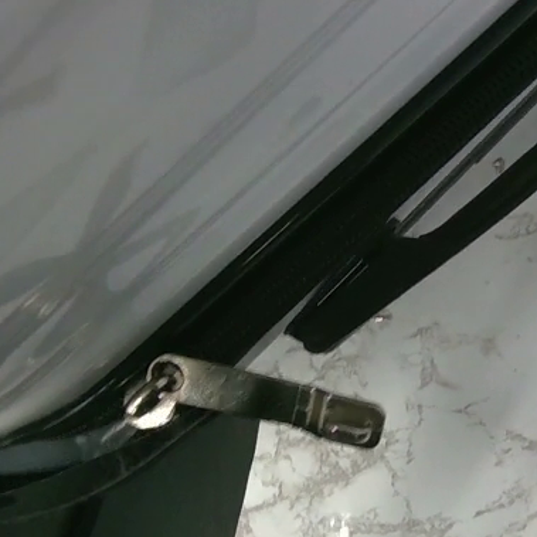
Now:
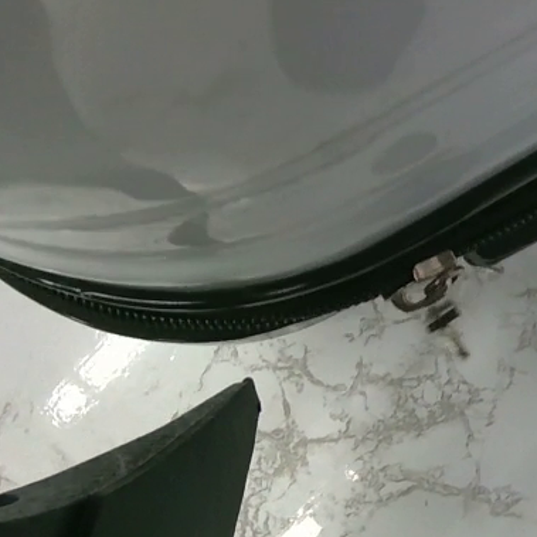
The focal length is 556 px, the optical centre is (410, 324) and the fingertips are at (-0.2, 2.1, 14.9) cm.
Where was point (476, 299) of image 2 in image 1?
[372, 348]
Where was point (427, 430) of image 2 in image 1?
[353, 477]
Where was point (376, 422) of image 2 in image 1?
[305, 481]
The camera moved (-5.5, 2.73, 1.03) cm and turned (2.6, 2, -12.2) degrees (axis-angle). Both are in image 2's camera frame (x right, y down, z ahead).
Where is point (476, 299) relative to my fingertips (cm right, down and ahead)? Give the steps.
Match in image 1: (372, 348)
Lens distortion: small
Without the rotation = (372, 348) rotated by (-2.6, -2, 12.2) degrees = (346, 363)
Shift in x = 346 - 476 = -130 px
Pixels from centre = 346 - 410 = -64 px
Depth = (focal length * move right - pixels from centre * move ahead) / shift = (556 * (-5.5) - (-64) * 1.03) / (-130) = (-3058 - (-65.92)) / (-130) = -2992.08 / (-130) = 23.0 cm
Right of the camera = (x - centre x) * depth / focal length = (476 - 410) * 23.0 / 556 = 2.7 cm
Down from the camera = (y - centre y) * depth / focal length = (299 - 324) * 23.0 / 556 = -1.0 cm
Offset = (right, down, depth) - fingertips = (2.7, -1.0, 23.0) - (-0.2, 2.1, 14.9) = (2.9, -3.1, 8.1) cm
Would closing now pinch that exact spot? no
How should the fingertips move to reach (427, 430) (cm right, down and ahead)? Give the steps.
Match in image 1: (353, 477)
Lens distortion: small
Without the rotation = (353, 477) rotated by (-2.6, -2, 12.2) degrees = (298, 487)
Shift in x = 298 - 427 = -129 px
Pixels from centre = 298 - 410 = -112 px
Depth = (focal length * move right - pixels from centre * move ahead) / shift = (556 * (-5.5) - (-112) * 1.03) / (-129) = (-3058 - (-115.36)) / (-129) = -2942.64 / (-129) = 22.8 cm
Right of the camera = (x - centre x) * depth / focal length = (427 - 410) * 22.8 / 556 = 0.7 cm
Down from the camera = (y - centre y) * depth / focal length = (430 - 324) * 22.8 / 556 = 4.3 cm
Offset = (right, down, depth) - fingertips = (0.7, 4.3, 22.8) - (-0.2, 2.1, 14.9) = (0.9, 2.2, 7.9) cm
Would closing now pinch that exact spot? no
